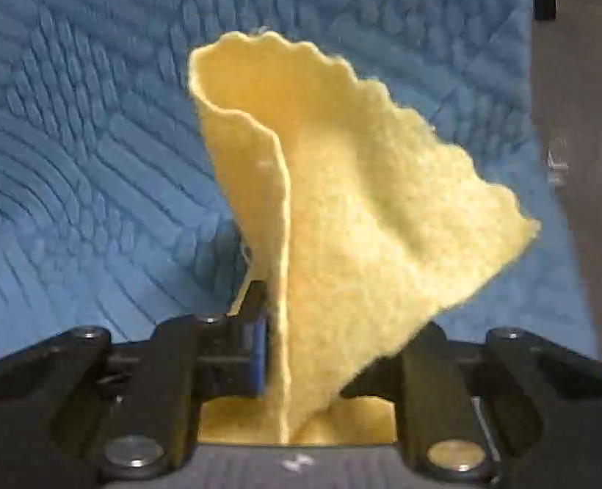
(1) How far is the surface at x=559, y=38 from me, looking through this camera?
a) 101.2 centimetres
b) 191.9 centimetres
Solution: a) 101.2 centimetres
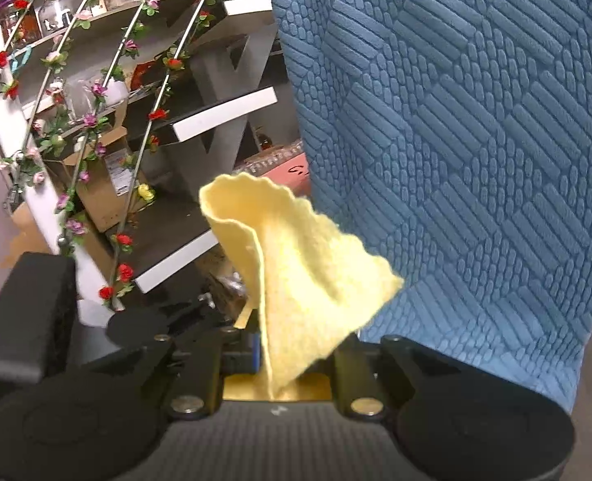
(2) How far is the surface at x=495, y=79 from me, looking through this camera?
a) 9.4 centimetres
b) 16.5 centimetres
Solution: b) 16.5 centimetres
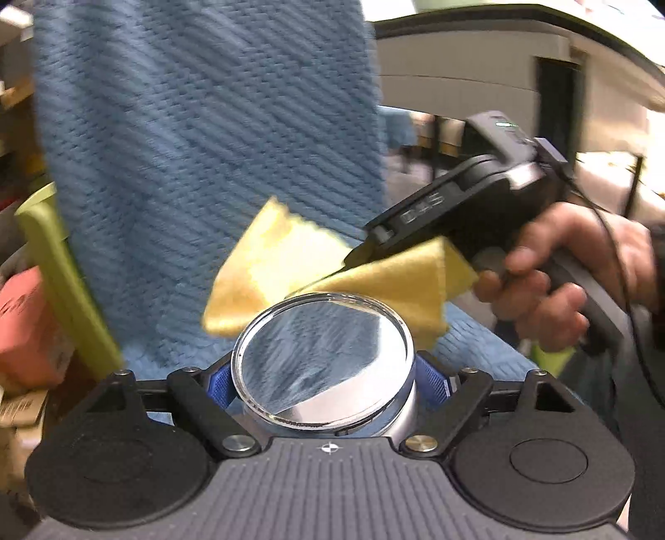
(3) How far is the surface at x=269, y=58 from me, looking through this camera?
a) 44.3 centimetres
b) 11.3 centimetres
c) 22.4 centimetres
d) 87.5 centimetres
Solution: c) 22.4 centimetres
